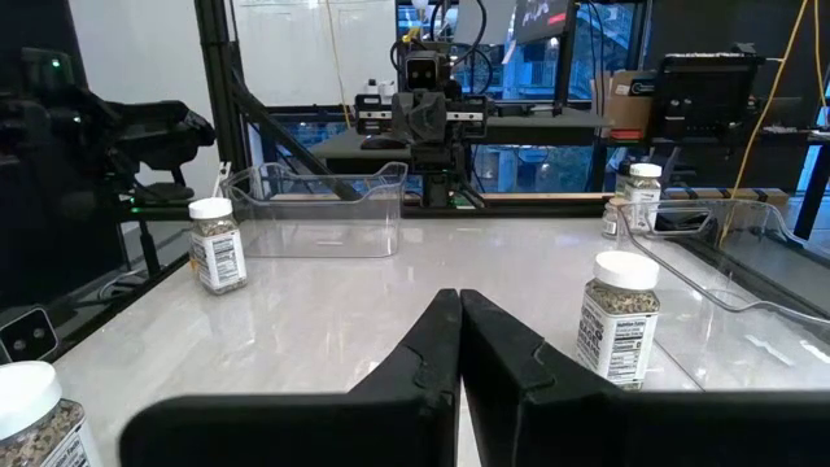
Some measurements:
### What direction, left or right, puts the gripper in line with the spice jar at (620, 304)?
From the hand's current position, the spice jar at (620, 304) is to the right.

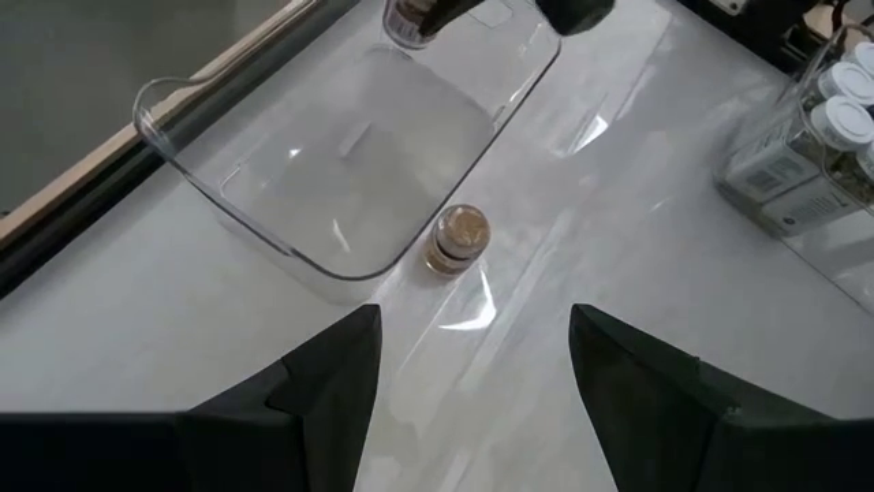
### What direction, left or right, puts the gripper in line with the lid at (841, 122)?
From the hand's current position, the lid at (841, 122) is to the right.

